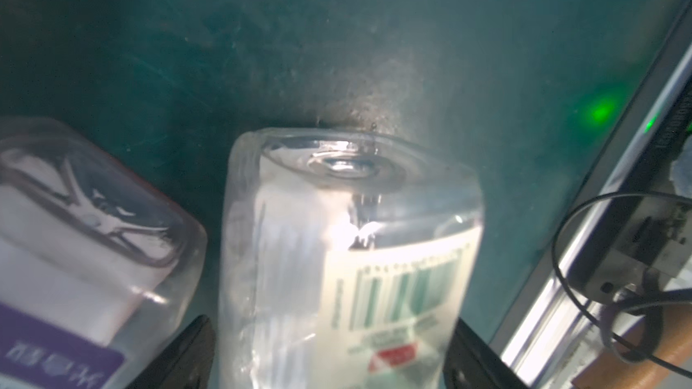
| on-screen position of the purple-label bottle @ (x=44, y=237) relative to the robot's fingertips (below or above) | above |
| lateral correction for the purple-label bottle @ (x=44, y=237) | left |
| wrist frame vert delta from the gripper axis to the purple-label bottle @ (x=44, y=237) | 48 millimeters up |
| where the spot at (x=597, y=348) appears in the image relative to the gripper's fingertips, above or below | below |
